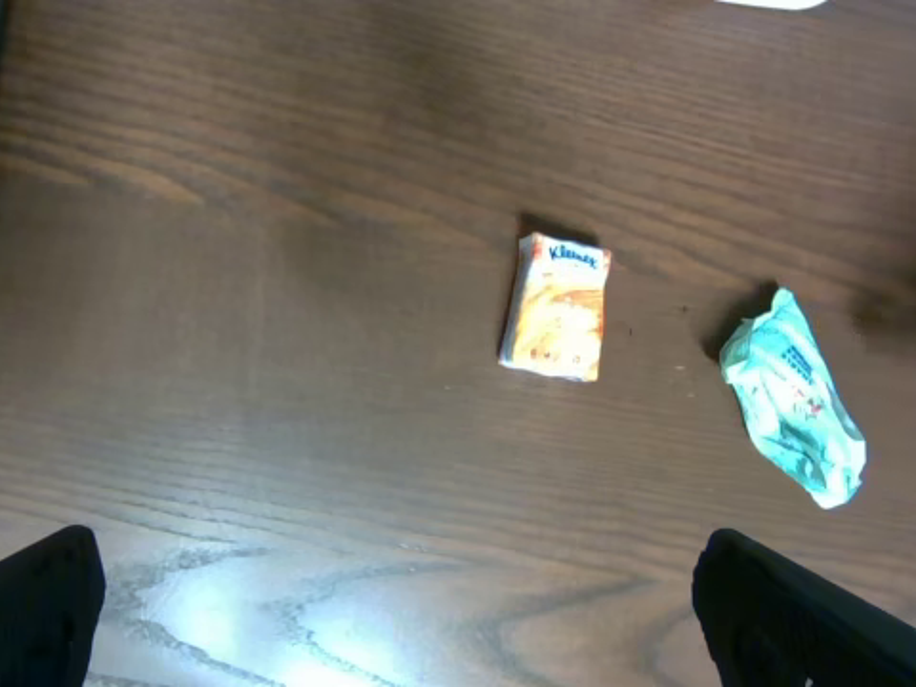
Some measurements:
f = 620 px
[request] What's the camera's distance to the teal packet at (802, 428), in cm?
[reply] 34.7 centimeters.
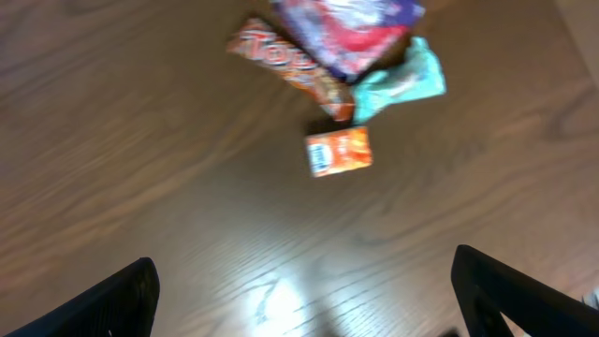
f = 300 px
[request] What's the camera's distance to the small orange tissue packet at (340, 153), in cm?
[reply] 37.6 centimeters.
